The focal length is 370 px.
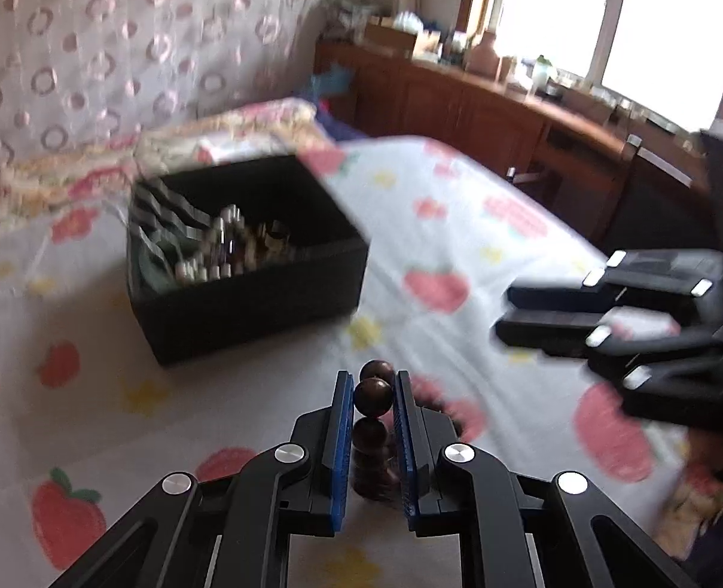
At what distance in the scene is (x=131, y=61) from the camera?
4.267 ft

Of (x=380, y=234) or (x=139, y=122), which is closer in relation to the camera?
(x=380, y=234)

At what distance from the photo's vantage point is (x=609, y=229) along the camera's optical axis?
2.236 feet

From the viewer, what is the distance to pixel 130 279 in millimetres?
153

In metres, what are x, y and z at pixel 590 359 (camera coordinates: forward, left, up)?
(0.125, -0.091, -0.027)

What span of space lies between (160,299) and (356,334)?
117 millimetres

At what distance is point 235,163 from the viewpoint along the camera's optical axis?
0.25 m

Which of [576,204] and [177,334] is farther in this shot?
[576,204]

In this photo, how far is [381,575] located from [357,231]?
17.4 cm

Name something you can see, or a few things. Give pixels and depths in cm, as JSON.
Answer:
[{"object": "black open box", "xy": [248, 278], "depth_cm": 17.2}, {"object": "wooden cabinet", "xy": [494, 111], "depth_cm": 123.1}]

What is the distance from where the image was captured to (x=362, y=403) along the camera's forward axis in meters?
0.11

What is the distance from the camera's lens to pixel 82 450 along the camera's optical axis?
13.8 cm

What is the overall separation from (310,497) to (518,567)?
4.5cm

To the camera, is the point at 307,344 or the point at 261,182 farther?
the point at 261,182

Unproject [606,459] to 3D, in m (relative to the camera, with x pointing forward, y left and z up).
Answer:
(0.173, -0.150, -0.103)

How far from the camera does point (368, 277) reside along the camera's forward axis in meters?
0.26

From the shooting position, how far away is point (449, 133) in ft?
4.73

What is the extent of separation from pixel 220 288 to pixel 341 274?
6.7 cm
